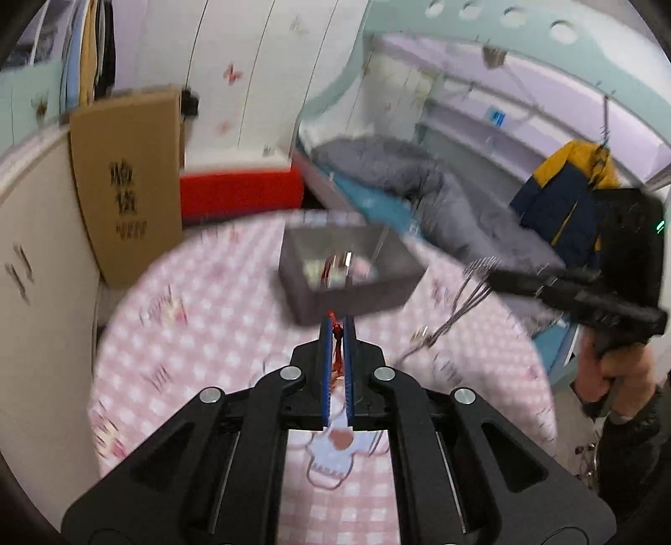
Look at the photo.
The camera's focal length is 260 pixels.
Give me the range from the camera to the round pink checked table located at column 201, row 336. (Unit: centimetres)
roughly 21.8cm
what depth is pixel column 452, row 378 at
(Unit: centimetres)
roughly 25.2cm
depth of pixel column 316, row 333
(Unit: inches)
roughly 10.3in
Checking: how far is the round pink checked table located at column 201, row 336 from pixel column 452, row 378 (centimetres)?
roughly 27.0cm
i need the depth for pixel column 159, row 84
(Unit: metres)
roughly 0.943m
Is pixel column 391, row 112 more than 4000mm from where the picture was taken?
no
